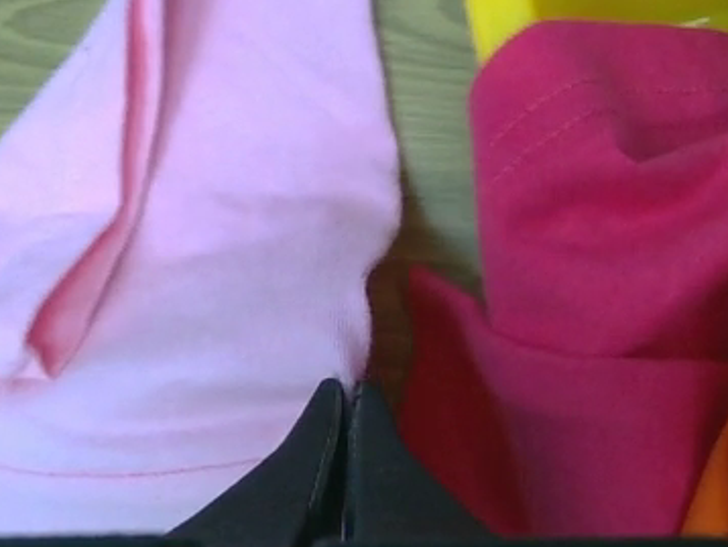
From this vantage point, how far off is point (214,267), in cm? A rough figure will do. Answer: 22 centimetres from the camera.
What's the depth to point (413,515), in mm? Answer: The camera is 85 millimetres from point (413,515).
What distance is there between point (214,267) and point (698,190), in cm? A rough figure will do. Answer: Roughly 13 centimetres.
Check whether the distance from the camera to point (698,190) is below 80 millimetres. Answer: No
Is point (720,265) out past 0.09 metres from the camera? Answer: Yes
